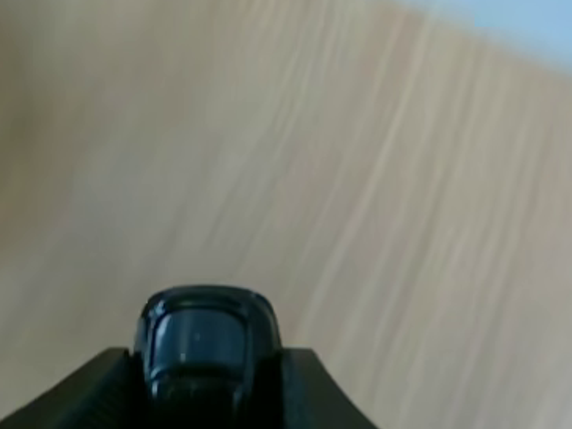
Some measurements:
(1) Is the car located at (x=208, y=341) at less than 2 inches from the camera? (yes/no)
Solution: No.
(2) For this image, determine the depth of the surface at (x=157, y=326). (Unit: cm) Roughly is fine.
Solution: About 11 centimeters.
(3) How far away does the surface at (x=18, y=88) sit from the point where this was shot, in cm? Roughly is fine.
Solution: The depth is 21 centimeters.
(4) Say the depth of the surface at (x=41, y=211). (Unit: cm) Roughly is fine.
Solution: It's about 20 centimeters away.
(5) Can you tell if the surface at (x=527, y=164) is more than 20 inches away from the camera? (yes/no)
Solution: No.
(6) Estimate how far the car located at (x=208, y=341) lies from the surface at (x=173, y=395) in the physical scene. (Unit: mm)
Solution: Around 11 millimeters.
